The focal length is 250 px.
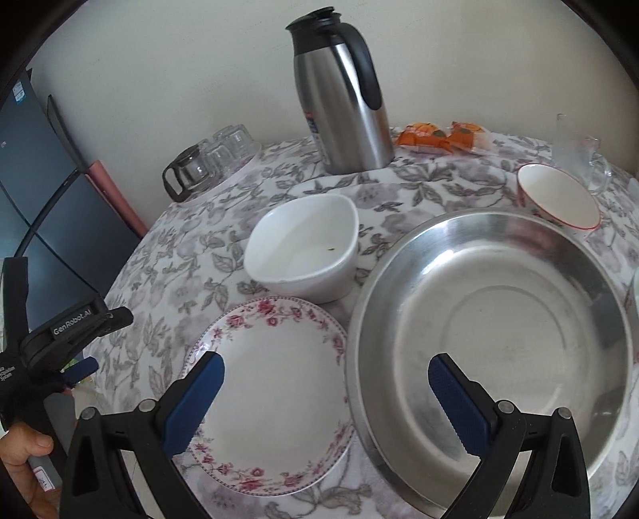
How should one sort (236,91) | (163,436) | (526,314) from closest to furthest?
(163,436) < (526,314) < (236,91)

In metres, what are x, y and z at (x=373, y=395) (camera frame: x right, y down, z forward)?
(0.029, 0.067, 0.133)

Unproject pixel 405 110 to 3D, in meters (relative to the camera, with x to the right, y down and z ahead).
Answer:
(0.180, -0.376, 0.422)

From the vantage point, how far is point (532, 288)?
15.1 centimetres

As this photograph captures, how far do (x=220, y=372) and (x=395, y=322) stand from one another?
0.405 ft

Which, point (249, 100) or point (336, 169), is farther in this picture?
point (249, 100)

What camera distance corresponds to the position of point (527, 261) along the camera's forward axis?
16.0cm

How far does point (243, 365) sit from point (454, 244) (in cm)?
22.3

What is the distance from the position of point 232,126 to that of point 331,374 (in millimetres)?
671

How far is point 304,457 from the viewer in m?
0.15

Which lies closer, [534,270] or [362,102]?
[534,270]

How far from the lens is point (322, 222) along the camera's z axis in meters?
0.27

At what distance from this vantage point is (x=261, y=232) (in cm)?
24.8

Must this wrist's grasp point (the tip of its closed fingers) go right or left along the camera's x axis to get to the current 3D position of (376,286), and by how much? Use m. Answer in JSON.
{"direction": "right", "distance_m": 0.034}

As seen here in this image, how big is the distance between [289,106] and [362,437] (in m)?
0.65

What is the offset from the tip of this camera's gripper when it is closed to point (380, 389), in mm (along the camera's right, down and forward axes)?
(34, 30, 11)

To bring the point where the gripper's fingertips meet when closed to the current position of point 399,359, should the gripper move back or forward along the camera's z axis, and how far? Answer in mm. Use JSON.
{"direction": "forward", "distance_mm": 30}

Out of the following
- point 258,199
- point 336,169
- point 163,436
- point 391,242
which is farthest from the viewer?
point 258,199

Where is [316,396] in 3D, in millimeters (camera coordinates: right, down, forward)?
(-6, 94, 185)

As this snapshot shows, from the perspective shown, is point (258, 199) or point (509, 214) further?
point (258, 199)

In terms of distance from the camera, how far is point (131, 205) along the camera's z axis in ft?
3.60

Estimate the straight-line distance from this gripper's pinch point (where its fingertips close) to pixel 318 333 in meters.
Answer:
0.08

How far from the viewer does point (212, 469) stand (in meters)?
0.14

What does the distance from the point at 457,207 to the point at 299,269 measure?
20.7cm

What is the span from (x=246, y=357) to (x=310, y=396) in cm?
7.9

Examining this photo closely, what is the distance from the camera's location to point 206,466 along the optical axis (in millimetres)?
146

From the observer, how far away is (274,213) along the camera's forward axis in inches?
10.06
